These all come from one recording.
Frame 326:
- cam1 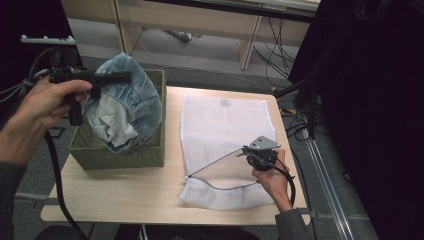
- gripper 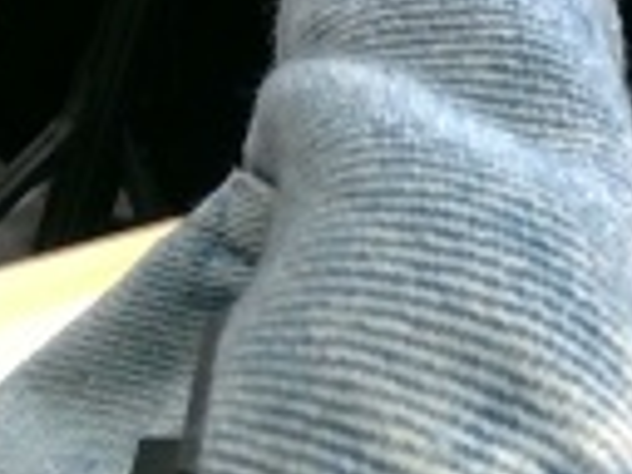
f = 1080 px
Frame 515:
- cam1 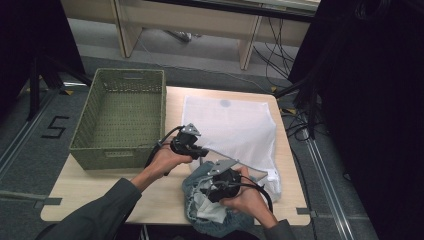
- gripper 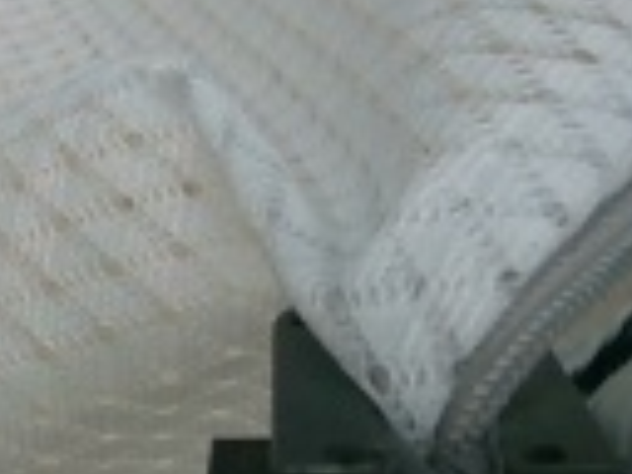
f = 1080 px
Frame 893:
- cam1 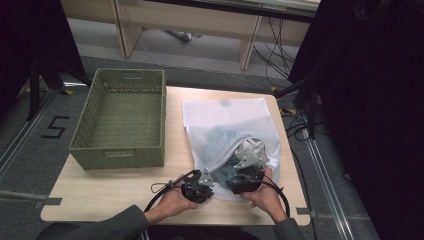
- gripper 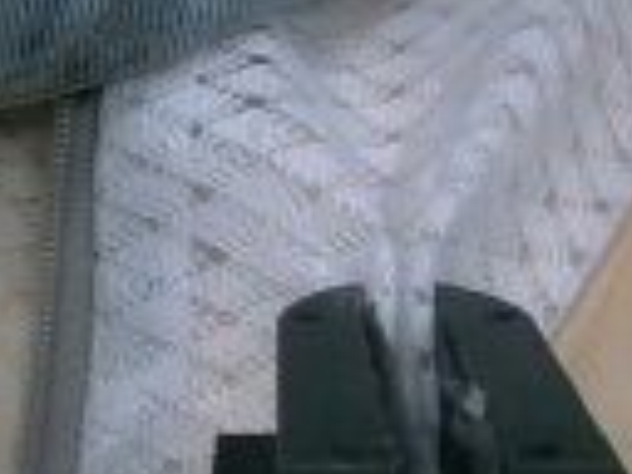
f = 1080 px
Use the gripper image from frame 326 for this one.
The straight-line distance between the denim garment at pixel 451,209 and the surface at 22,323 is 615 mm.
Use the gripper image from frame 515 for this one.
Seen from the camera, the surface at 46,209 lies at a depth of 117 mm.
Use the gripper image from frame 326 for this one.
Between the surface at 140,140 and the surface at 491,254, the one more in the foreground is the surface at 491,254.
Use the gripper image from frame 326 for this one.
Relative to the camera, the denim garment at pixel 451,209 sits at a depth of 81 mm.
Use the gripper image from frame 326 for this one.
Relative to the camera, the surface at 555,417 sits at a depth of 72 mm.
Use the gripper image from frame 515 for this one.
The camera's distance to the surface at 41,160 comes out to 118 mm.
